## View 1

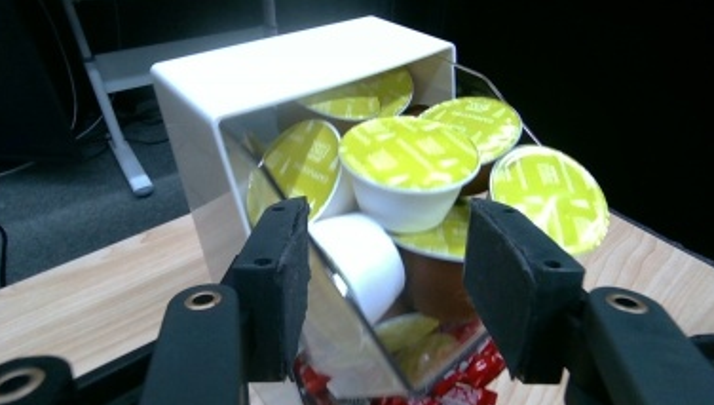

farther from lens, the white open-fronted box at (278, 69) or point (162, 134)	Point (162, 134)
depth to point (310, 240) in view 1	13 cm
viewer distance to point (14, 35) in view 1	114 cm
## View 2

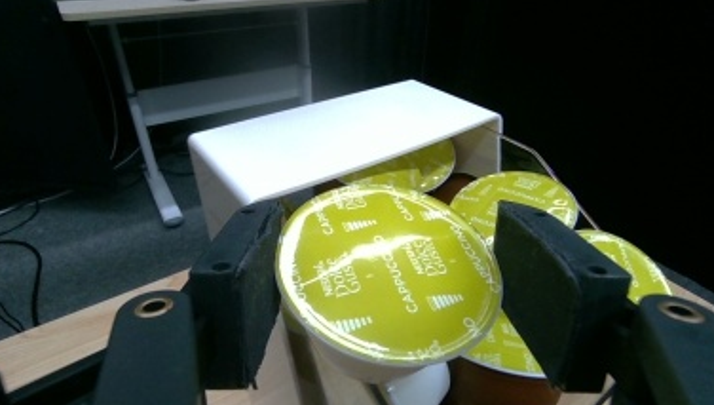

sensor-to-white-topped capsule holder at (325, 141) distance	18 cm
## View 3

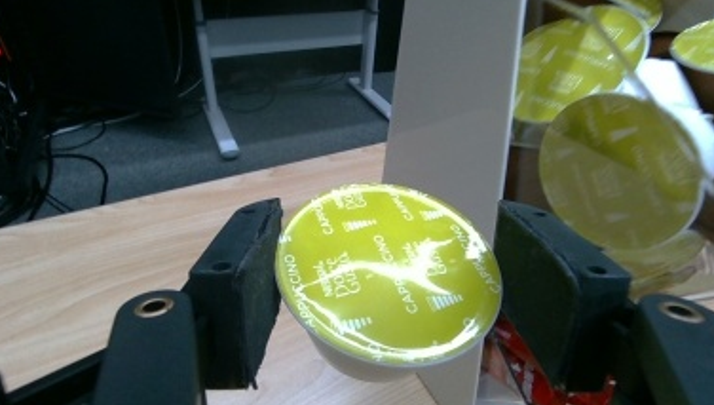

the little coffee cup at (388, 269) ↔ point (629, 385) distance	5 cm
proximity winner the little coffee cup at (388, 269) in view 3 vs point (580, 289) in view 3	Point (580, 289) in view 3
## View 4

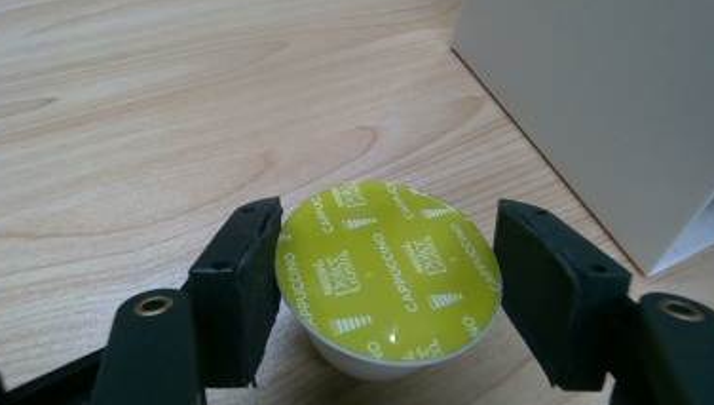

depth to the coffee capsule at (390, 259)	9 cm
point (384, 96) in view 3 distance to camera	201 cm
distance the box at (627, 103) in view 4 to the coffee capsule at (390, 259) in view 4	9 cm
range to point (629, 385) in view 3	6 cm
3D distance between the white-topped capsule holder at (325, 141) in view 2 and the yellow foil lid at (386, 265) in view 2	10 cm
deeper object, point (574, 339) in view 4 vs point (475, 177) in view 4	Point (475, 177) in view 4
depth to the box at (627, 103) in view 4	12 cm
